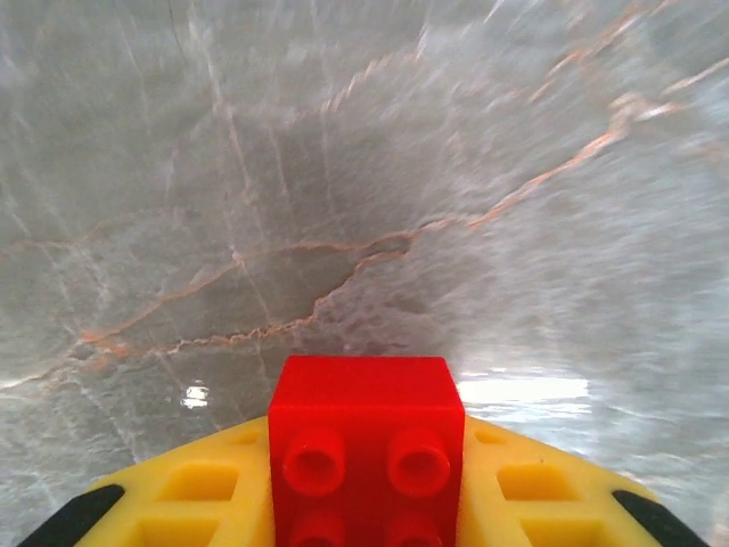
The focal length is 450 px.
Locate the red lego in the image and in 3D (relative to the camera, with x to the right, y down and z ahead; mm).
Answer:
(367, 450), at (1, 29, 73)

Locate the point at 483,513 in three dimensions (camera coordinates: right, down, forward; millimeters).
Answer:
(18, 35, 64)

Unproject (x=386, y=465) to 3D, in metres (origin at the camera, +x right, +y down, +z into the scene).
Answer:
(0.005, 0.031, 0.073)

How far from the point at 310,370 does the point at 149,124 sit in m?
0.058

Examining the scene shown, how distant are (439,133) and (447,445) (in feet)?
0.200

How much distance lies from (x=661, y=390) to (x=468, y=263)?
0.200 feet

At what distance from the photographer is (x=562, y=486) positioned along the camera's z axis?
70mm

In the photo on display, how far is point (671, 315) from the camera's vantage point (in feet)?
0.350

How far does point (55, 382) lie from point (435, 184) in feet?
0.307

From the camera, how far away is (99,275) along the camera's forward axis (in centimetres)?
9.4

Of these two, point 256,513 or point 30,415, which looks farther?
point 30,415

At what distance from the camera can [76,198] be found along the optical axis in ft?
0.295

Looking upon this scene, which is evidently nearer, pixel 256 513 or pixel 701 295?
pixel 256 513

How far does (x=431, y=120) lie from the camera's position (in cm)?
9.3

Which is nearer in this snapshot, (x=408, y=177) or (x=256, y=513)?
(x=256, y=513)

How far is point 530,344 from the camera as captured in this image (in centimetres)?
10.5

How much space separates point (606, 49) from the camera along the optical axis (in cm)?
9.3

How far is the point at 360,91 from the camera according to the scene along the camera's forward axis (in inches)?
3.57
